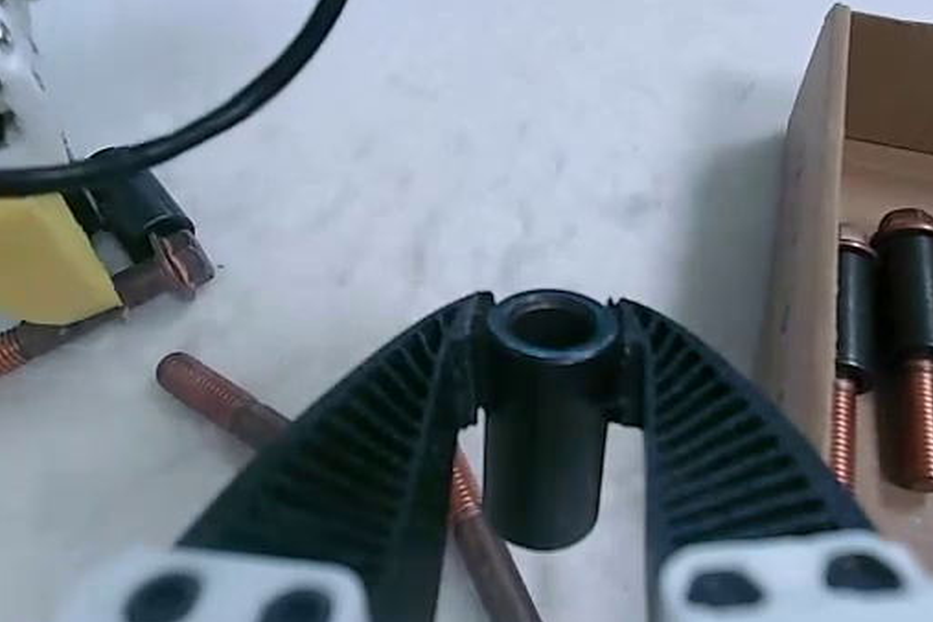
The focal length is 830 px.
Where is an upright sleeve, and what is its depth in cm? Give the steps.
Position in the image: (551, 444)
Opposite edges: (559, 291), (559, 549)
Apparent span = 549 - 291 = 258 px
Real span: about 4.2 cm
Distance from the camera = focal length * real span / apparent span = 830 * 4.2 / 258 = 13.5 cm
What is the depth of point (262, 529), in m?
0.083
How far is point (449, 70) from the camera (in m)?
0.285
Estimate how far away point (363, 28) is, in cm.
29.6
